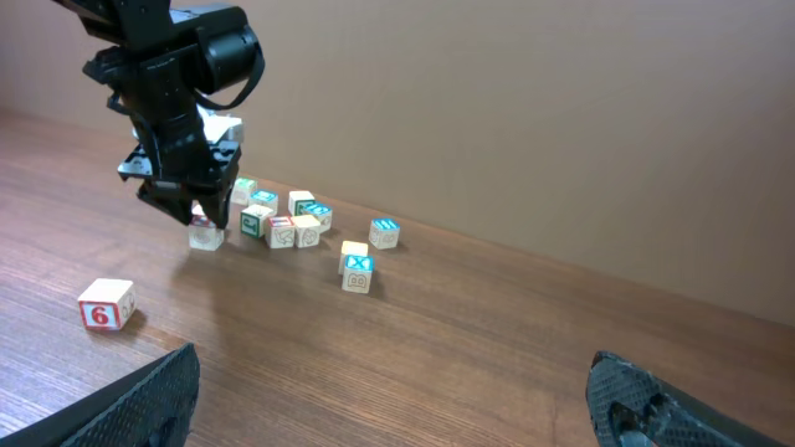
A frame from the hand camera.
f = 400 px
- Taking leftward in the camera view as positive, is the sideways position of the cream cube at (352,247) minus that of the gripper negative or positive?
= positive
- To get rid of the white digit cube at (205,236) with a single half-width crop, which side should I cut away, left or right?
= left
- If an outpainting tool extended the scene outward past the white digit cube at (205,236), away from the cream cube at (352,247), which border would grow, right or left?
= left
